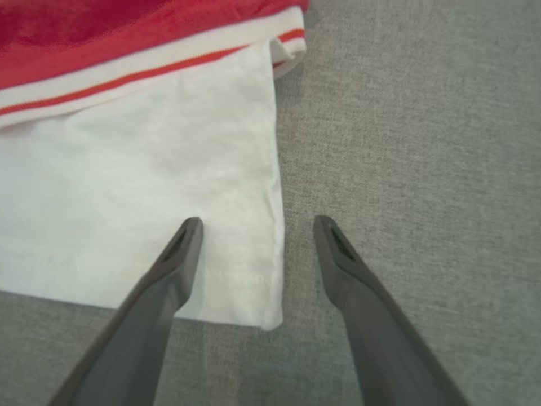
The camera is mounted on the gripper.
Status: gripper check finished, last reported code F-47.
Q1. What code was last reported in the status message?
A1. The last reported code was F-47.

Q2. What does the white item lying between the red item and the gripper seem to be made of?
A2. It seems to be made of soft fabric.

Q3. I want to know how far the spot at pixel (371, 314) is from the camera.
A3. Approx. 7.1 centimetres.

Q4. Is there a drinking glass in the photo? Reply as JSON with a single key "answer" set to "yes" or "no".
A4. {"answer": "no"}

Q5. What distance separates the spot at pixel (429, 304) from the spot at pixel (262, 172)?
A5. Approx. 7.8 centimetres.

Q6. Tell me the distance between the camera and the spot at pixel (262, 172).
A6. Approx. 10.1 centimetres.

Q7. The spot at (123, 186) is how far from the camera?
A7. Approx. 10.7 centimetres.

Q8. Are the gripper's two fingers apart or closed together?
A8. Apart, open

